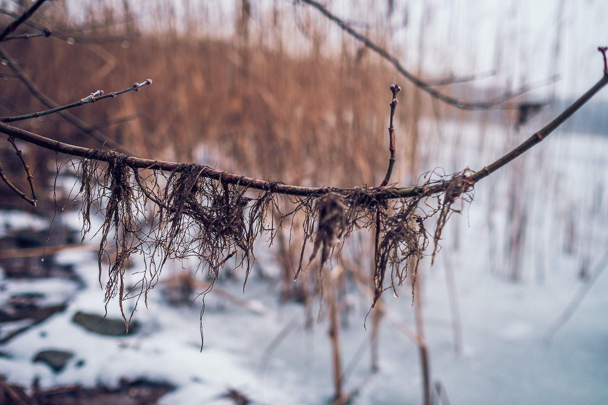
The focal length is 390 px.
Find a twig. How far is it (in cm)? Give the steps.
Location: (391, 136)
Edges: (386, 184), (395, 84)
Size in pixels = sqrt((395 - 386)^2 + (184 - 84)^2) = 100 px
Actual size ≈ 8.2 cm
Depth = focal length * actual size / size in pixels = 390 * 8.2 / 100 = 32.0 cm
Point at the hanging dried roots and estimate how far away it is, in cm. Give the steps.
Location: (243, 220)
Edges: (82, 214), (459, 211)
Size in pixels = sqrt((459 - 82)^2 + (214 - 211)^2) = 377 px
Actual size ≈ 34.8 cm
Depth = focal length * actual size / size in pixels = 390 * 34.8 / 377 = 36.0 cm
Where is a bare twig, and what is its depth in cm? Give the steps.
Location: (25, 169)
Edges: (12, 136), (37, 202)
Size in pixels = sqrt((37 - 12)^2 + (202 - 136)^2) = 71 px
Actual size ≈ 6.1 cm
Depth = focal length * actual size / size in pixels = 390 * 6.1 / 71 = 33.5 cm
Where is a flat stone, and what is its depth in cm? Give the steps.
Location: (104, 324)
Edges: (71, 318), (138, 329)
Size in pixels = sqrt((138 - 71)^2 + (329 - 318)^2) = 68 px
Actual size ≈ 14.1 cm
Depth = focal length * actual size / size in pixels = 390 * 14.1 / 68 = 80.9 cm
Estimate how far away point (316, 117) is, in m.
1.007
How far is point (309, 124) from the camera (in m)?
1.012
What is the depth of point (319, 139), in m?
1.003
